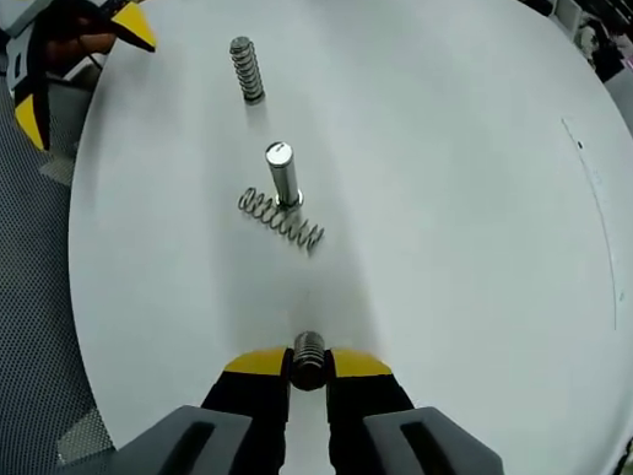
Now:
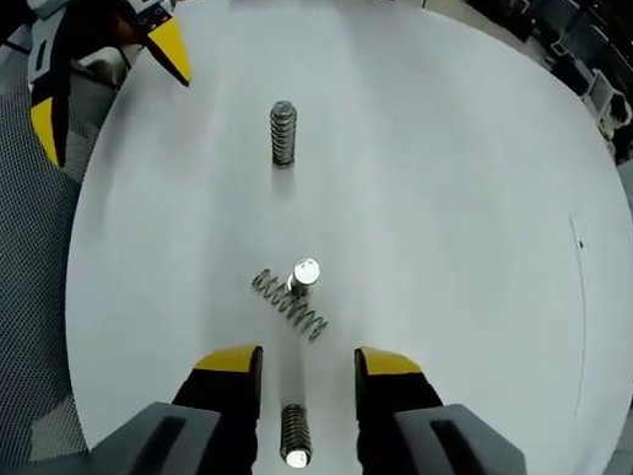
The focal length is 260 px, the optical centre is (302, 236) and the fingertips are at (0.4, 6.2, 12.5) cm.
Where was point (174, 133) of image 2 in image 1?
[151, 105]
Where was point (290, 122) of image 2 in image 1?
[249, 53]
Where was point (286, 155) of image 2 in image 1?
[255, 88]
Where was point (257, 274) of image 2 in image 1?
[241, 195]
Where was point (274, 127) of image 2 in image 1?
[236, 65]
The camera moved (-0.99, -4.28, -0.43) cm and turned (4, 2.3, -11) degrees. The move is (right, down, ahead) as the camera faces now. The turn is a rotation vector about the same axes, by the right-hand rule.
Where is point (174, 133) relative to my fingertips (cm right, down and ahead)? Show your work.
In image 1: (151, 105)
Lens distortion: too large to triangulate
Estimated depth ~ 19.3 cm
Right of the camera ~ -11.1 cm
Down from the camera ~ -8.9 cm
From the fingertips = (right, down, depth) - fingertips = (-11.1, -8.9, 19.3) - (0.4, 6.2, 12.5) = (-11.5, -15.1, 6.8) cm
Between the fingers? no
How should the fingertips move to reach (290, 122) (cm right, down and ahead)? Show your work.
In image 1: (249, 53)
Lens distortion: too large to triangulate
Estimated depth ~ 14.2 cm
Right of the camera ~ -0.8 cm
Down from the camera ~ -6.7 cm
From the fingertips = (right, down, depth) - fingertips = (-0.8, -6.7, 14.2) - (0.4, 6.2, 12.5) = (-1.2, -12.9, 1.7) cm
Between the fingers? no
